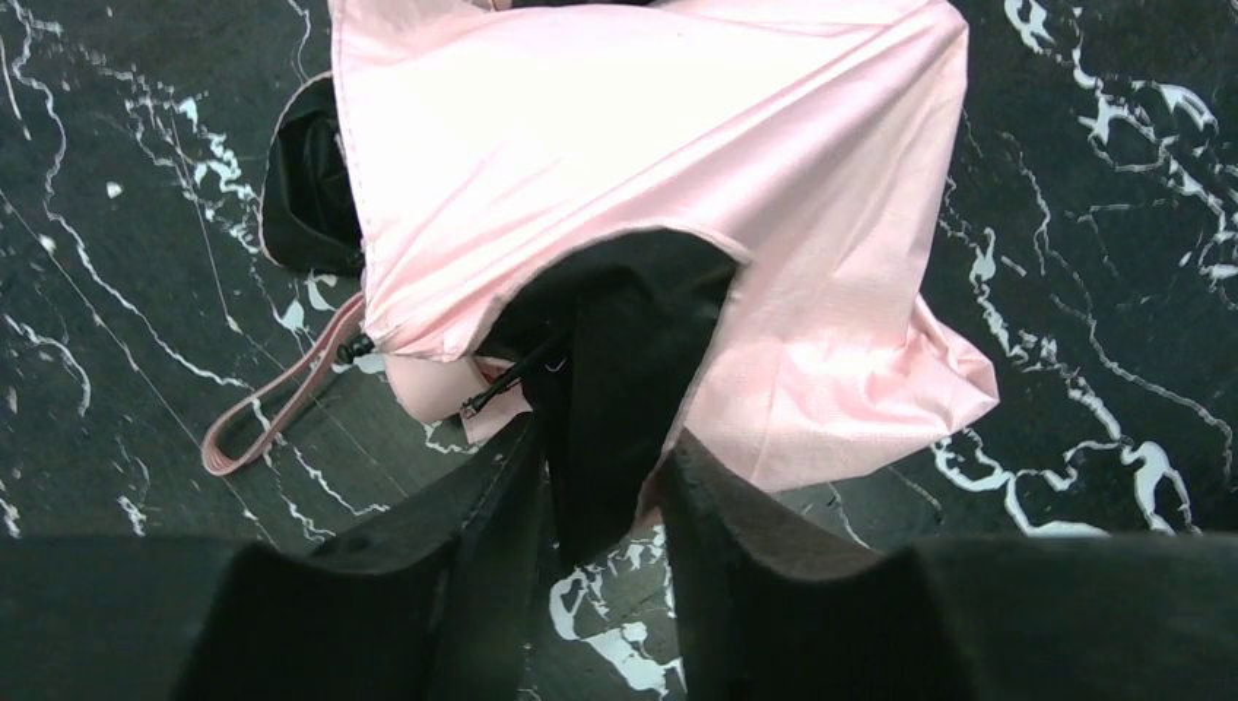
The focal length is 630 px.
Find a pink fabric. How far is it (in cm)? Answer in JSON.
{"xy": [789, 98], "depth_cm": 12.0}
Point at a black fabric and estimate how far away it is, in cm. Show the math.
Location: (311, 227)
Edges: (287, 111), (318, 271)
Size in the image = sqrt((318 - 287)^2 + (271 - 111)^2) = 163 px
Actual size ≈ 5.0 cm
Distance from the camera = focal length * actual size / size in the image = 630 * 5.0 / 163 = 19.3 cm
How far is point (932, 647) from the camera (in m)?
0.04
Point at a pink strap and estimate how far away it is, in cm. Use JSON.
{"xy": [221, 466], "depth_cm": 20.1}
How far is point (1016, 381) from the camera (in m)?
0.23
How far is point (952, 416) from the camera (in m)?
0.14
